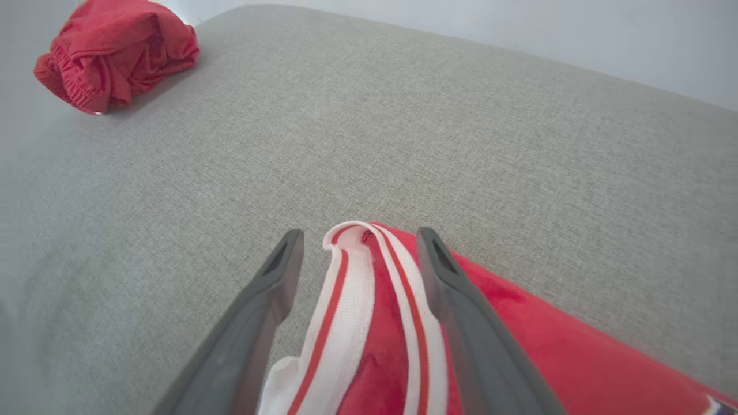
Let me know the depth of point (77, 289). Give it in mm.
200 millimetres
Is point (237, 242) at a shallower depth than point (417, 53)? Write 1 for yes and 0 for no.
1
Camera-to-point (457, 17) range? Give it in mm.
415 millimetres
